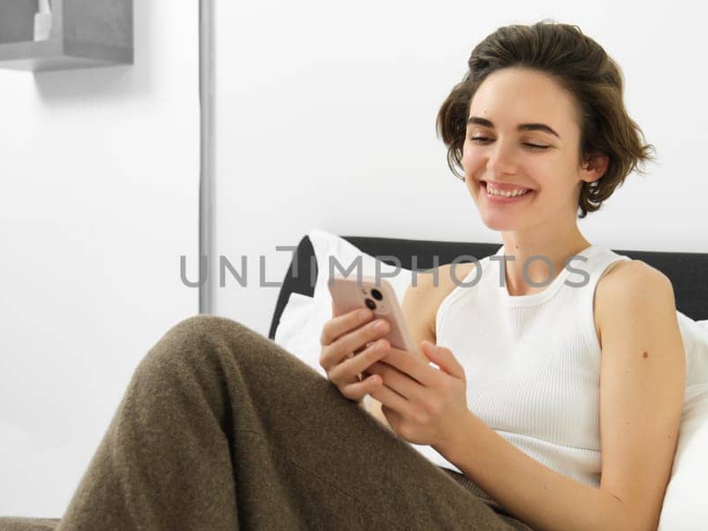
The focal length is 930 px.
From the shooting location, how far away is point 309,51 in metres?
1.91

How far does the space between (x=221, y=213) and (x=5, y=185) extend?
1.79ft

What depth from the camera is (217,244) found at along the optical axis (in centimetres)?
208

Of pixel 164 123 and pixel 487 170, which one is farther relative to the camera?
pixel 164 123

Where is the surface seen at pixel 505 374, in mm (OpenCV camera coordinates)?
(195, 140, 1181)

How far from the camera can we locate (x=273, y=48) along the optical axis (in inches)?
77.5

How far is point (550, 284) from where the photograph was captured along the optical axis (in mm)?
1243

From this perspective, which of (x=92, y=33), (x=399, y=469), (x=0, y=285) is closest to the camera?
(x=399, y=469)

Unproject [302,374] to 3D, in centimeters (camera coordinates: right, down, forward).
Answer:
(-5, 10, 88)

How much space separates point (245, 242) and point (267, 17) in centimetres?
49

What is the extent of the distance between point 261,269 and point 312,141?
31 cm

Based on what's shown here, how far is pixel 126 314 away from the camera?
6.67 feet

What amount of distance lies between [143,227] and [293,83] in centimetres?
46

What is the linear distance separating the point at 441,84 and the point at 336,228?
0.37m

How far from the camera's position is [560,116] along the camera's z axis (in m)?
1.19

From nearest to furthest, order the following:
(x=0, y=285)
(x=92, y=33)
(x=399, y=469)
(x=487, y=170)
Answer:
1. (x=399, y=469)
2. (x=487, y=170)
3. (x=0, y=285)
4. (x=92, y=33)

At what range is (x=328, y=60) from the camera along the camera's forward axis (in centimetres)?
189

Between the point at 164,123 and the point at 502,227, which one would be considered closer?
the point at 502,227

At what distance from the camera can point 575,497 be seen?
985 mm

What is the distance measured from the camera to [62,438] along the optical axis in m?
1.85

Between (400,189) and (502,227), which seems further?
(400,189)

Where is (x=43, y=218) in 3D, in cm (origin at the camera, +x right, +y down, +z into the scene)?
(-58, -9, 175)

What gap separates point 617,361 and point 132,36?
142 cm
